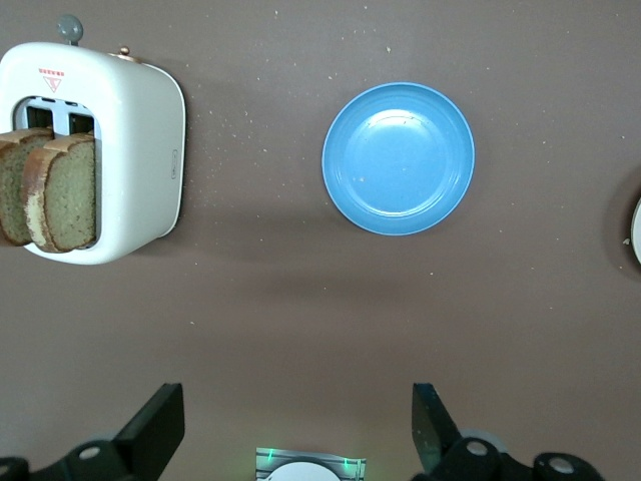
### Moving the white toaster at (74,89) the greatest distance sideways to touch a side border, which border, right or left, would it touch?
Right

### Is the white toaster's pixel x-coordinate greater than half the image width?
No

